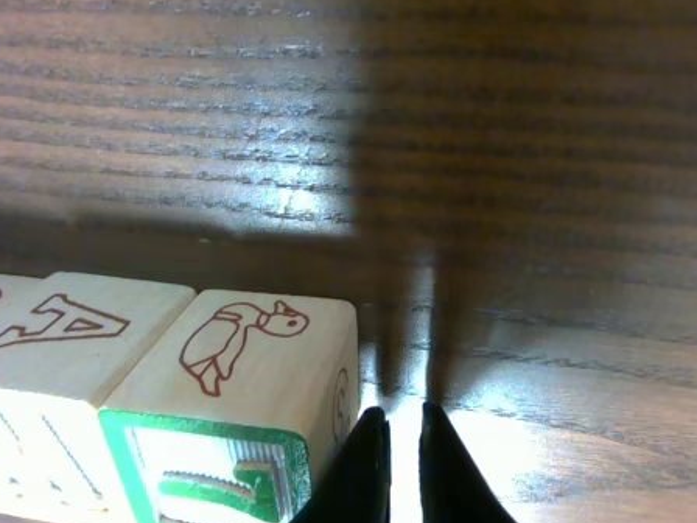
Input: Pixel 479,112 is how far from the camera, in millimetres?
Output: 70 mm
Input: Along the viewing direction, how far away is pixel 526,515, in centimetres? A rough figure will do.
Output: 11 cm
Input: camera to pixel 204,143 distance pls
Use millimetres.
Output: 82 mm
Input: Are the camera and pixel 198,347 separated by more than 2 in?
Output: yes
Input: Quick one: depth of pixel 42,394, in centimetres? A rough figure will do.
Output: 7 cm
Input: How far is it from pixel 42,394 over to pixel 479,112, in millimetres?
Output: 72 mm
